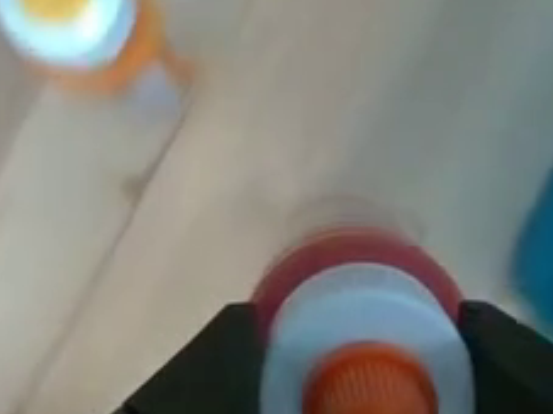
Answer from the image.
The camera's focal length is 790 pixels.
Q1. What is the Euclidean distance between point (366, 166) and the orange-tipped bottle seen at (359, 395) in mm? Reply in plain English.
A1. The vector from point (366, 166) to the orange-tipped bottle seen at (359, 395) has a length of 179 millimeters.

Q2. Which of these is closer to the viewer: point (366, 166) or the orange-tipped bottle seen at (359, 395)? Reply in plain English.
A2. For point (366, 166) versus the orange-tipped bottle seen at (359, 395), closer to the camera is the orange-tipped bottle seen at (359, 395).

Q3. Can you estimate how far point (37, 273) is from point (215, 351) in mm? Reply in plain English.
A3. Between point (215, 351) and point (37, 273), the distance is 188 millimeters.

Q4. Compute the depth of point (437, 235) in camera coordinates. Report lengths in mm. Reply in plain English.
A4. The distance from the camera to point (437, 235) comes out to 261 millimeters.

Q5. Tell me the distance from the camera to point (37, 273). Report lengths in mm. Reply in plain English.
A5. The camera is separated from point (37, 273) by 263 millimeters.

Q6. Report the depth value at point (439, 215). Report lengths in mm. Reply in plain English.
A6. From the lens, point (439, 215) is about 261 millimeters away.

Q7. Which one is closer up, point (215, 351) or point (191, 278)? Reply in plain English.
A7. Out of point (215, 351) and point (191, 278), closest to the camera is point (215, 351).

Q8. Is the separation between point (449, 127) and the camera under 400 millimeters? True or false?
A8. True.

